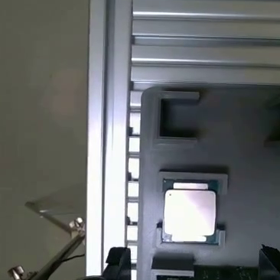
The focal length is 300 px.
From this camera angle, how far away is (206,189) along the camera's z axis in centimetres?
24.2

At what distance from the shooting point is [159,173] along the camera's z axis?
0.251 meters

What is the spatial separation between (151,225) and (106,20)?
7.18 inches

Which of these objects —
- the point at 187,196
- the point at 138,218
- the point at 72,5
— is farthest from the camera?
the point at 72,5

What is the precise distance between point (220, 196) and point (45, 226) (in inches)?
41.71

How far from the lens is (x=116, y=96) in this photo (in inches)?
10.68

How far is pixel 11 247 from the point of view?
3.931ft

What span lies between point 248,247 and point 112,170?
138 millimetres

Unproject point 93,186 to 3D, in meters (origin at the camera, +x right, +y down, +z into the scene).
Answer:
(-0.041, 0.042, 0.273)

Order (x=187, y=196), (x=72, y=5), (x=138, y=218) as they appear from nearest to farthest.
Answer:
1. (x=187, y=196)
2. (x=138, y=218)
3. (x=72, y=5)

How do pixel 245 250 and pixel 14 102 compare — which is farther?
pixel 14 102

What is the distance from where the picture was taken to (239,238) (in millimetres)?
250

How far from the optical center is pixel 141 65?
26.9 centimetres

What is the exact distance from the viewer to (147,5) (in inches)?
10.61

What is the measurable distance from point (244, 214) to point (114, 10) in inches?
8.33

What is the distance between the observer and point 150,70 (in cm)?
26.8

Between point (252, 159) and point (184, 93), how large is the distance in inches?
3.41

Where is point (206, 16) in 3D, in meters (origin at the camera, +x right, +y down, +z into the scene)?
(0.058, -0.107, 0.262)

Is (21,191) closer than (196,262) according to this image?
No

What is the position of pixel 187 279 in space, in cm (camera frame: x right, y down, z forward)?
(3.8, 11.2, 23.2)

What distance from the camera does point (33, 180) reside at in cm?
118.9

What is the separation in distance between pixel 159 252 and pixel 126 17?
0.676 ft
